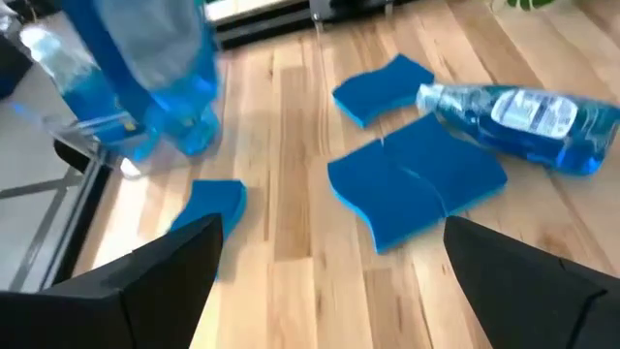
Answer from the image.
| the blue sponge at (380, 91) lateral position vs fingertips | 0.069 metres right |
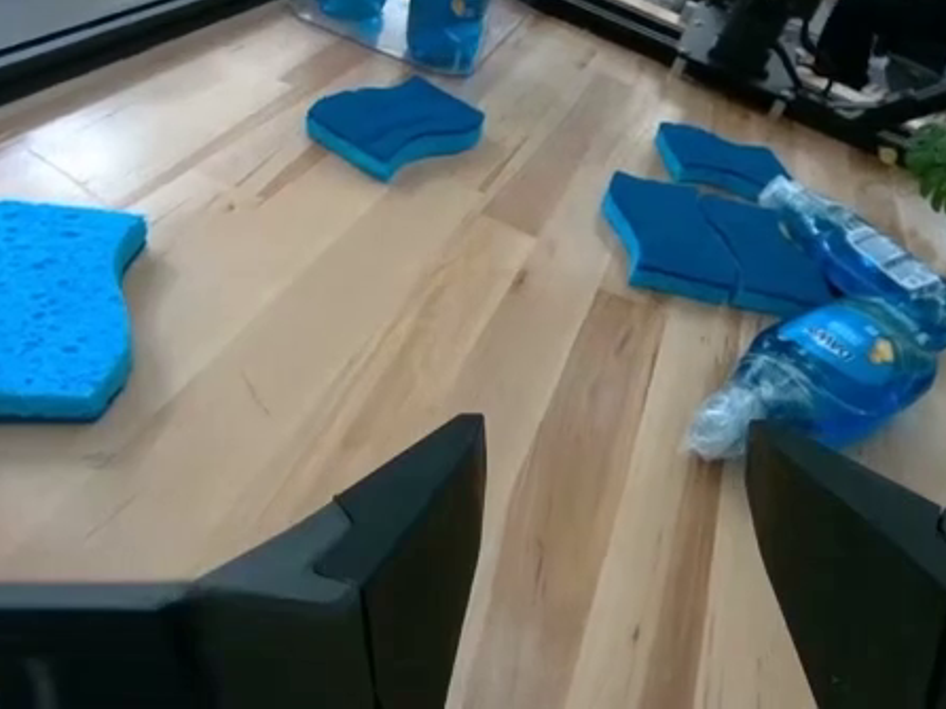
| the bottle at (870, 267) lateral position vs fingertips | 0.184 metres right |
